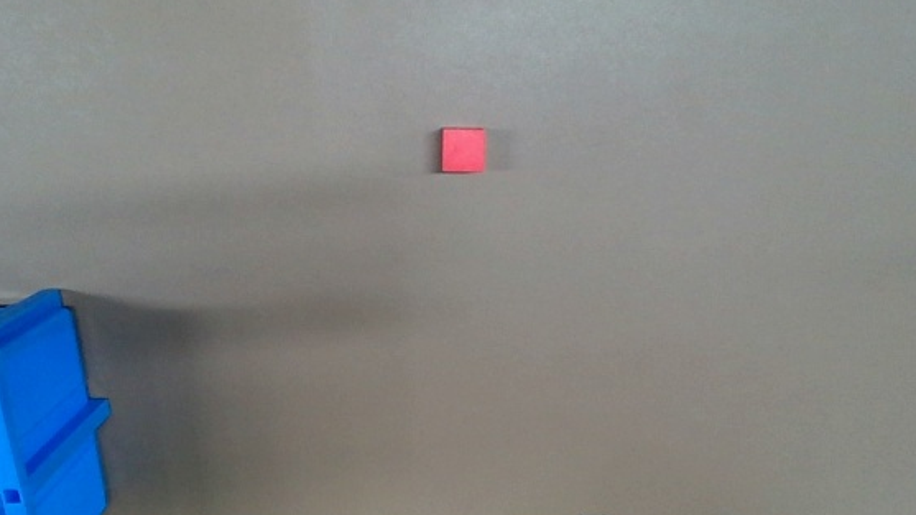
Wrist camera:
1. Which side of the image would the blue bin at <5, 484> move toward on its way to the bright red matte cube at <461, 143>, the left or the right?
right
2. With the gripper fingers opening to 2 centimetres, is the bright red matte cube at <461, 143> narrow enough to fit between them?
no
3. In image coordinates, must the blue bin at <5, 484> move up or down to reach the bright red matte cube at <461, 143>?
up
